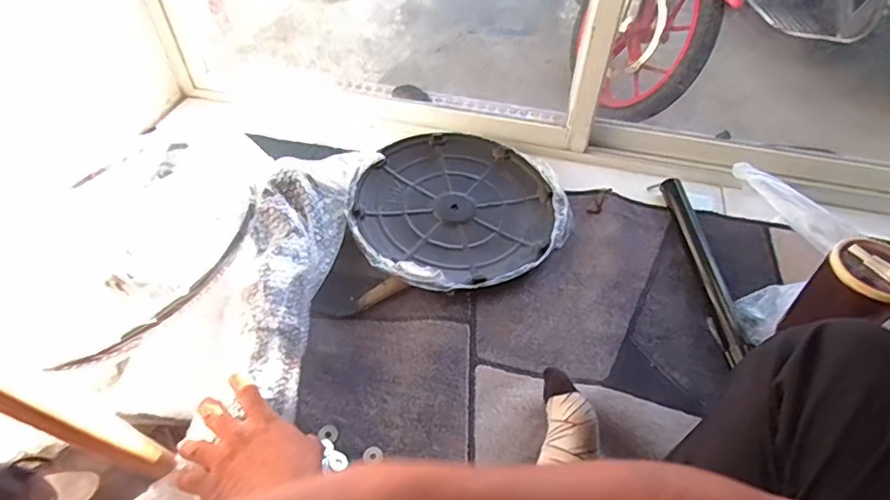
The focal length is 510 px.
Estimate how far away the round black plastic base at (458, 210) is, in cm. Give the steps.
Opposite edges: (348, 212), (568, 210)
Actual size ~ 38.3 cm
Size in pixels = sqrt((568 - 348)**2 + (212 - 210)**2) = 220 px
Depth = focal length * actual size / size in pixels = 510 * 38.3 / 220 = 88.8 cm
